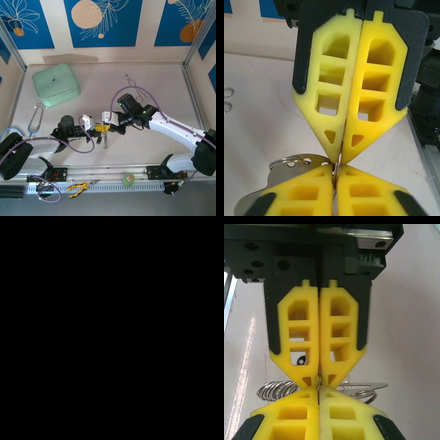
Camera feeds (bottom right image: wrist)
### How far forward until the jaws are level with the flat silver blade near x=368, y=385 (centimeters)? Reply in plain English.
The flat silver blade near x=368, y=385 lies ahead of the gripper tips, along the gripper axis, by 11.9 cm.

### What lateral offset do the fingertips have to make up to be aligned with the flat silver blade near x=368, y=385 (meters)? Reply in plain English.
The left-right offset of the flat silver blade near x=368, y=385 with respect to the end effector is 0.071 m right.

